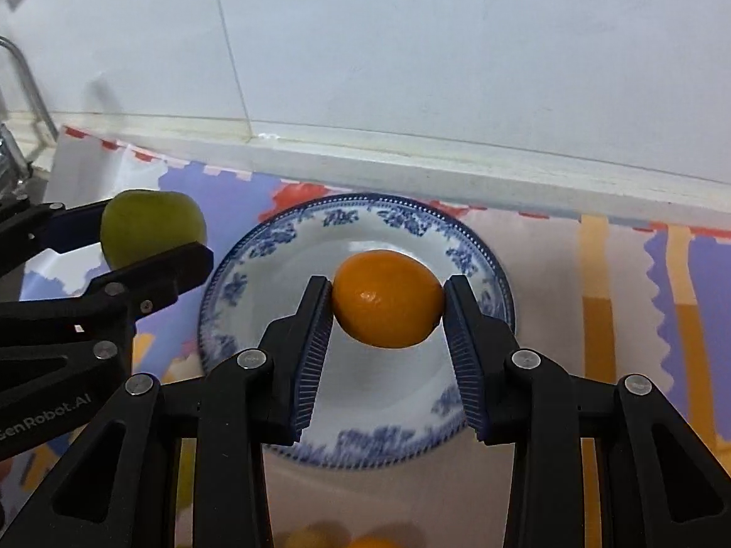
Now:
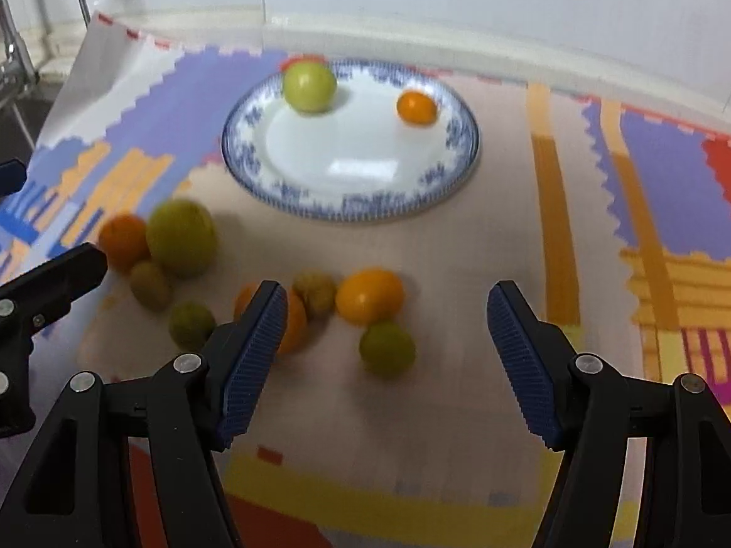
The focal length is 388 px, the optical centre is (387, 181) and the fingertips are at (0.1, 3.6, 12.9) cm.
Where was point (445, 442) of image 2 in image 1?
out of view
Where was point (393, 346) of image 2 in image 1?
out of view
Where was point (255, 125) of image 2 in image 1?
[237, 302]
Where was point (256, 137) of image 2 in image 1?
[238, 321]
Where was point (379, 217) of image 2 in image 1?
[382, 462]
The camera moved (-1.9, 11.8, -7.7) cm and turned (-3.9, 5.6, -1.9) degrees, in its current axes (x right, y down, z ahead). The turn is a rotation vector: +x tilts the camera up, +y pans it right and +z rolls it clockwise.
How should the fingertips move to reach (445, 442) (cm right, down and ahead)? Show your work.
Match in image 1: out of view, so can't triangulate
Depth by eye ≈ 16.2 cm
Right of the camera ≈ 2.9 cm
Down from the camera ≈ 13.2 cm
Offset = (right, down, depth) - fingertips = (2.9, 13.2, 16.2) - (0.1, 3.6, 12.9) = (2.8, 9.6, 3.3) cm
Between the fingers? no
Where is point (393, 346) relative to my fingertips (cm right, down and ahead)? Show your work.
Match in image 1: out of view, so can't triangulate
Depth by eye ≈ 18.0 cm
Right of the camera ≈ 0.3 cm
Down from the camera ≈ 8.1 cm
Offset = (right, down, depth) - fingertips = (0.3, 8.1, 18.0) - (0.1, 3.6, 12.9) = (0.2, 4.5, 5.1) cm
Between the fingers? no
